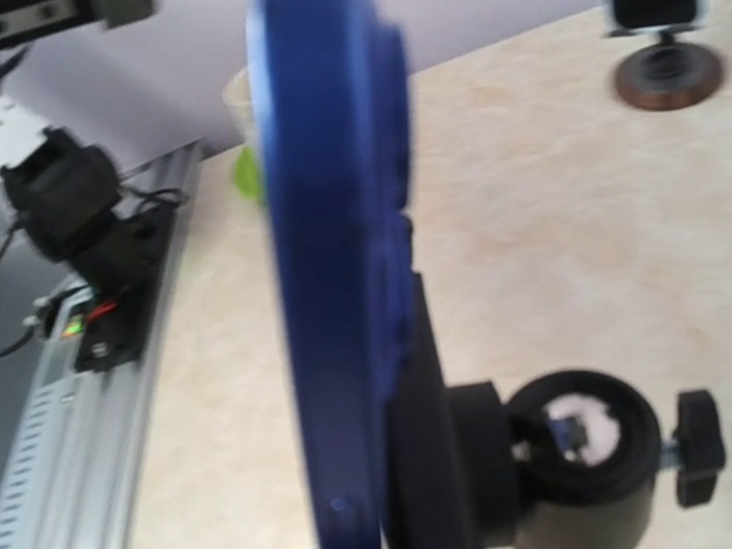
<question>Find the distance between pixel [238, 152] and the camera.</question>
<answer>roughly 28 inches</answer>
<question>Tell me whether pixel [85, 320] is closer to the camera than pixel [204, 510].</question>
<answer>nope</answer>
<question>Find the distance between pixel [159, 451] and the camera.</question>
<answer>roughly 18 inches</answer>
